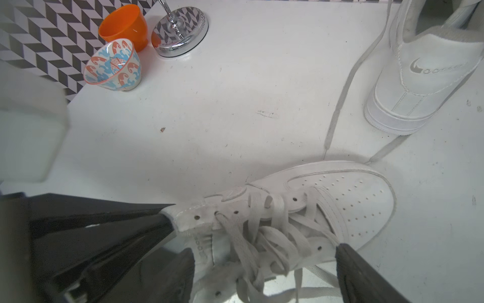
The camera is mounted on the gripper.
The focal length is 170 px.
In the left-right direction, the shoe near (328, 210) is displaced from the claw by 2.5 inches to the right.
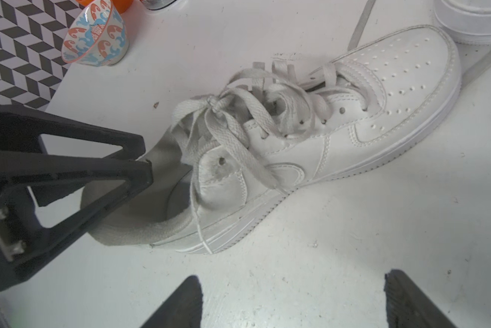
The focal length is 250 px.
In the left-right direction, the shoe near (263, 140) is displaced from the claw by 0.5 inches to the left.
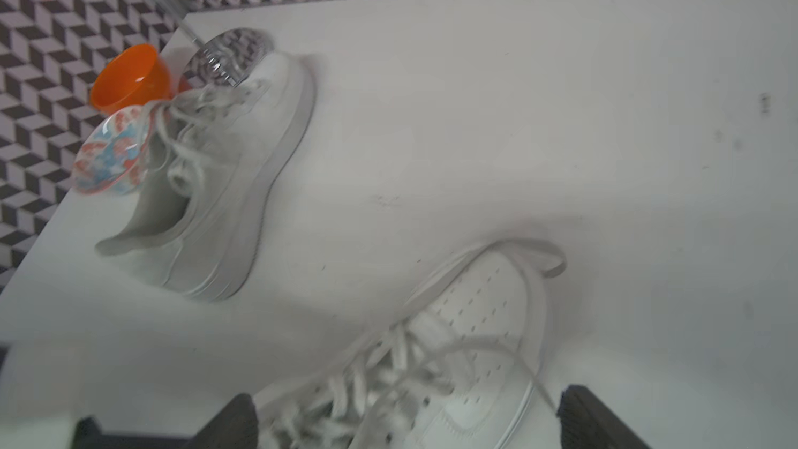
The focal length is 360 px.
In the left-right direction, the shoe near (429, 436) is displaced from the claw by 0.9 inches to the right.
